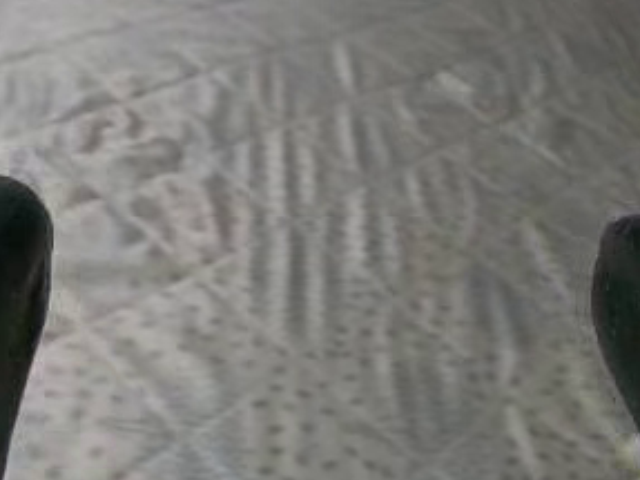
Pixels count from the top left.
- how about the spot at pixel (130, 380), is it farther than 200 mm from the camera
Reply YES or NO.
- YES
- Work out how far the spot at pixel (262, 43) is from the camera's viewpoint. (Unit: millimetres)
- 864 mm
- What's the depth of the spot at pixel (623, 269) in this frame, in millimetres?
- 99 mm
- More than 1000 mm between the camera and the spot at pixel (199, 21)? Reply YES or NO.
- NO
